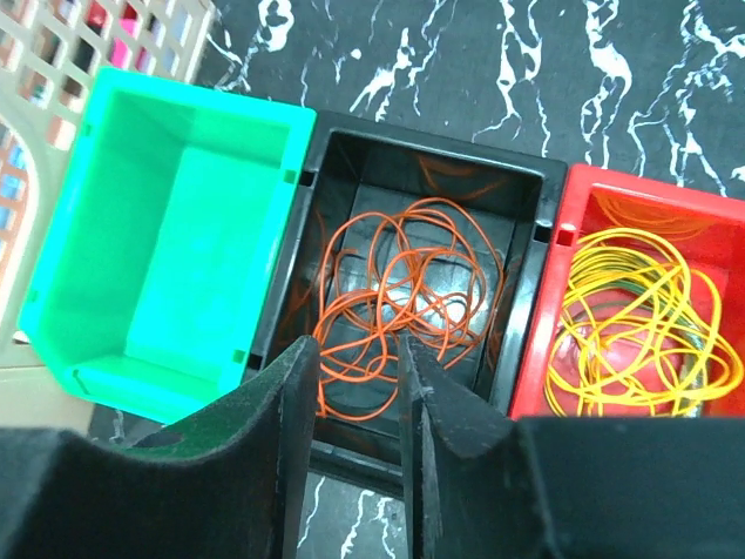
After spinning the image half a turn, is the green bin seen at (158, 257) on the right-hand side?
yes
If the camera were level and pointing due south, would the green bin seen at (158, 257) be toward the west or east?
east
